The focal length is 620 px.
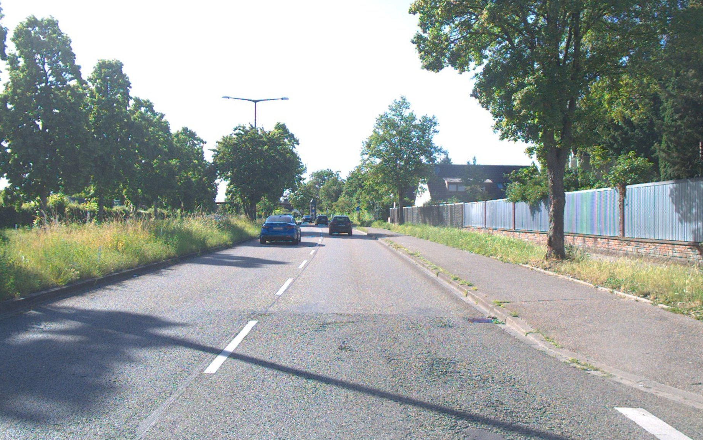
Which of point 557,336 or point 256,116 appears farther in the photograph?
point 256,116

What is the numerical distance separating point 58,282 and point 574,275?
10.5m

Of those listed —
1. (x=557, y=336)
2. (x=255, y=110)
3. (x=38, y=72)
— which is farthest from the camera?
(x=255, y=110)

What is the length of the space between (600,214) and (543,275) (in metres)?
8.54

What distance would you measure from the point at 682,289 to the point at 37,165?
4207cm

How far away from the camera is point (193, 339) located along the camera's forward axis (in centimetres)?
770

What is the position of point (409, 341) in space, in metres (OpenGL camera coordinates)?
(0.73, -1.47, -7.86)

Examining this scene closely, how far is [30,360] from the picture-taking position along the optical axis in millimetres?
6594

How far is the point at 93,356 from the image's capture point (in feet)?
22.5

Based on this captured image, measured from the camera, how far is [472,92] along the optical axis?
14703mm

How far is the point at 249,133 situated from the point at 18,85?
643 inches

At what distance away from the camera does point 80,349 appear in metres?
7.10

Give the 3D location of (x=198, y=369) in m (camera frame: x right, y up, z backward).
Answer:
(-1.53, -1.42, -6.21)

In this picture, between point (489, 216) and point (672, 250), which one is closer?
point (672, 250)

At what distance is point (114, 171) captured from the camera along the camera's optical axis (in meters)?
55.7

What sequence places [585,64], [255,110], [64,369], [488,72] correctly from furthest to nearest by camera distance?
[255,110] > [488,72] > [585,64] > [64,369]

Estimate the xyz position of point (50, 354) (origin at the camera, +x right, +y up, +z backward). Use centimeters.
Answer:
(-330, -140, -685)

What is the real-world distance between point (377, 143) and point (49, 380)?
51.3m

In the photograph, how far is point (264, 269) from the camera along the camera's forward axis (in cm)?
1748

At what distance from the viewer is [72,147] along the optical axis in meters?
49.0

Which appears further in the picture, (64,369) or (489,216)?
(489,216)

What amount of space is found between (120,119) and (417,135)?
1084 inches

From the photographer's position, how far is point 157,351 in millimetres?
6971
